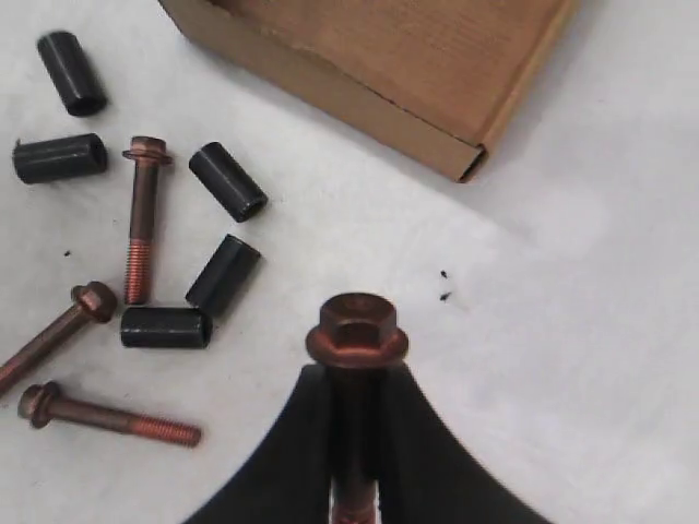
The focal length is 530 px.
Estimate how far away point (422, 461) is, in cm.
7.9
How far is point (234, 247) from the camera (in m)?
0.216
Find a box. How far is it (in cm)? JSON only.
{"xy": [428, 75], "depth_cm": 22.2}
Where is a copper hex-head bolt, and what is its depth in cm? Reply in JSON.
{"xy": [146, 152], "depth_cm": 21.6}
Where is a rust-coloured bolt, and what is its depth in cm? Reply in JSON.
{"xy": [95, 300], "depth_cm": 21.6}
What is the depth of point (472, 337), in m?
0.228
